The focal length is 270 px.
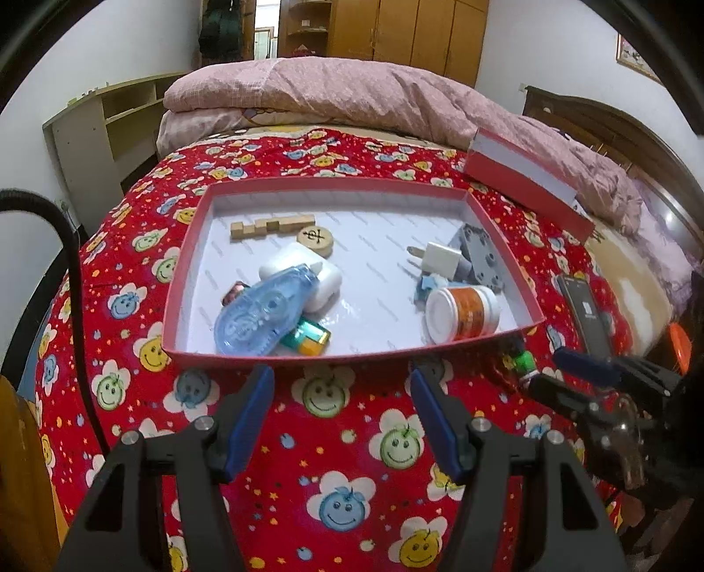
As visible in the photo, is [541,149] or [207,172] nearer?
[207,172]

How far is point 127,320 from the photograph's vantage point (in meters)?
0.166

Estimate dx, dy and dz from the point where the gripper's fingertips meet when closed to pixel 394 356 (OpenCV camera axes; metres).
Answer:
(0.035, 0.001, 0.037)

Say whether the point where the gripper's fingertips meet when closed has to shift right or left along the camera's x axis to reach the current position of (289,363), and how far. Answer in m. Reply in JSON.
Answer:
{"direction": "left", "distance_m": 0.029}

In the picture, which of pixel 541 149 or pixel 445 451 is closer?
pixel 445 451

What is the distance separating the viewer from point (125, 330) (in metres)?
0.161

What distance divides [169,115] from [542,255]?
0.950 meters

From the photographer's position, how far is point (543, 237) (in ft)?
1.043

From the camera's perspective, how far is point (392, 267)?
0.225 meters

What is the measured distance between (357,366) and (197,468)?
0.131 m

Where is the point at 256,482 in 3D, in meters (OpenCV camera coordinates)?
(-0.049, 0.107, 0.127)

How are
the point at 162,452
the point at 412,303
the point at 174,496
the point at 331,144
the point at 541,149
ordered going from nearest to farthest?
the point at 162,452 < the point at 174,496 < the point at 412,303 < the point at 331,144 < the point at 541,149

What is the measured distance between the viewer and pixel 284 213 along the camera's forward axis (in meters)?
0.249

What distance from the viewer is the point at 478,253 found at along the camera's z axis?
0.761 feet

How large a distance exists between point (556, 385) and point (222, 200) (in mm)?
310

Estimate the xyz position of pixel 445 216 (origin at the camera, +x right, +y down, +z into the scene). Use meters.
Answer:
(0.121, -0.097, 0.281)

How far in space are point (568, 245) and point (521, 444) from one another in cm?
40.3

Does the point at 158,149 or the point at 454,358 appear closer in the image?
the point at 454,358

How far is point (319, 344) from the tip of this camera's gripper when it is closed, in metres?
0.041

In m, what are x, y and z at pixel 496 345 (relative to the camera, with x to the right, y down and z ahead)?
(0.124, 0.035, 0.186)

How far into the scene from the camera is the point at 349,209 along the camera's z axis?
0.264 metres

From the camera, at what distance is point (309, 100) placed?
545mm

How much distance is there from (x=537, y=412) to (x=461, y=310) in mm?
122

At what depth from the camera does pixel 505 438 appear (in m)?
0.064

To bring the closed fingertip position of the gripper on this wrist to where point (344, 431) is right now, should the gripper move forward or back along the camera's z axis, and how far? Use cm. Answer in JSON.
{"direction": "forward", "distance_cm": 2.0}

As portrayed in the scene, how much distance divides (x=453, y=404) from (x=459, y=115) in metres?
0.810

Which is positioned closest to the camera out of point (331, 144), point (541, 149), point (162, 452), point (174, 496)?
point (162, 452)
